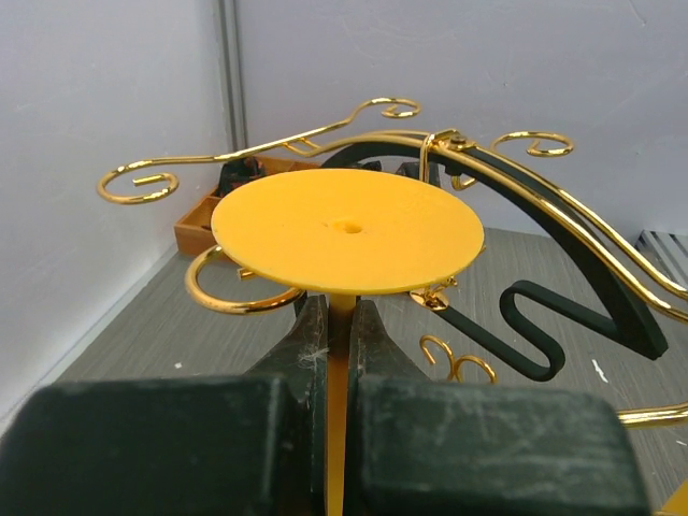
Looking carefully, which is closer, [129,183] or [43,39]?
[43,39]

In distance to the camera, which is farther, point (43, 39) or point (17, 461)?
point (43, 39)

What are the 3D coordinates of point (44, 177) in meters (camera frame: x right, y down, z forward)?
(-0.288, -0.079, 0.400)

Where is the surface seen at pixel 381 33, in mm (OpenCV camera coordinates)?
(56, -341, 632)

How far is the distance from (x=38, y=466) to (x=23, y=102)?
0.454 metres

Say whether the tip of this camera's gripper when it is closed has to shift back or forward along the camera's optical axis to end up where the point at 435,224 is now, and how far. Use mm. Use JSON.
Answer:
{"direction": "back", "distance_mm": 31}

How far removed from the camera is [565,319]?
20.77 inches

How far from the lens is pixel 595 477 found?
3.0 centimetres

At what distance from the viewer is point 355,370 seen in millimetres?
86

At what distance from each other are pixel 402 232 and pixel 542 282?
1.775ft

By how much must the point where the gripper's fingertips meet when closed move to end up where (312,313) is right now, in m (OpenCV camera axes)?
(-0.007, -0.001, -0.022)

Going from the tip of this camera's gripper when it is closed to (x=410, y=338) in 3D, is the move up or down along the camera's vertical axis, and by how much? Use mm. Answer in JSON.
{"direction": "down", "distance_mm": 74}

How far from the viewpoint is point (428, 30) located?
2.021ft

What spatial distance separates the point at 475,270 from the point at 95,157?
500 millimetres

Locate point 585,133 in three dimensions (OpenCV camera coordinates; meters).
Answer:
(0.374, -0.195, 0.648)

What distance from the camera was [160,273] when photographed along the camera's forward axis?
559mm

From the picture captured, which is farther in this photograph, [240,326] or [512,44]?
[512,44]

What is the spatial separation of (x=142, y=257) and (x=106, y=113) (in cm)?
19.1

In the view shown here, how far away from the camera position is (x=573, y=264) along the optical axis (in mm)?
624

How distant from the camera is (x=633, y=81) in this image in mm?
597

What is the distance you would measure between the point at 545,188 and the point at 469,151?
3.7cm

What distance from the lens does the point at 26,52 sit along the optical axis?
0.363 m

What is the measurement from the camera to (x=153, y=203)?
22.52 inches

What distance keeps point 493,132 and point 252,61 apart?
41.3 cm

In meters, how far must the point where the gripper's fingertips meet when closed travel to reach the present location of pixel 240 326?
0.365

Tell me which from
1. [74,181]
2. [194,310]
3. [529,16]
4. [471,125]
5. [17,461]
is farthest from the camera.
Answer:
[471,125]

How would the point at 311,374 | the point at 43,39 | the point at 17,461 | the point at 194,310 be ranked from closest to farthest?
the point at 17,461 < the point at 311,374 < the point at 43,39 < the point at 194,310
